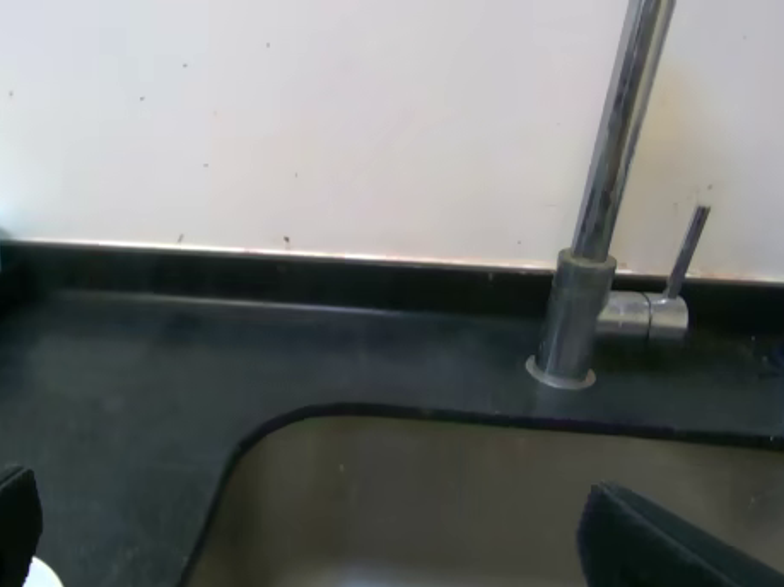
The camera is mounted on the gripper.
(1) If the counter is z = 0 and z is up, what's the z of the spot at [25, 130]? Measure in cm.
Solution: 14.7 centimeters
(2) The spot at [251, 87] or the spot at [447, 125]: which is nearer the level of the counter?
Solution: The spot at [447, 125]
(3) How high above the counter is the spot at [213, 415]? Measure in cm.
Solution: 0.0 centimeters
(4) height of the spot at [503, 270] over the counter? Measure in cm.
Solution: 4.4 centimeters
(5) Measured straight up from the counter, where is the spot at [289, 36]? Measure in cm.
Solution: 22.0 centimeters
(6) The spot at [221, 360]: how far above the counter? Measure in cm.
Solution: 0.0 centimeters
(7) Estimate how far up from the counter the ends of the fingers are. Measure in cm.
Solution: 16.5 centimeters
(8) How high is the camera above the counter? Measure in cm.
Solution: 24.0 centimeters
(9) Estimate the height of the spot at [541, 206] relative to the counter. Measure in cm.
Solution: 9.7 centimeters
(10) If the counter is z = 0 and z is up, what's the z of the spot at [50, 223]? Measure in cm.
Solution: 6.1 centimeters
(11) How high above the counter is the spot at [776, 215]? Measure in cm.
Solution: 9.5 centimeters
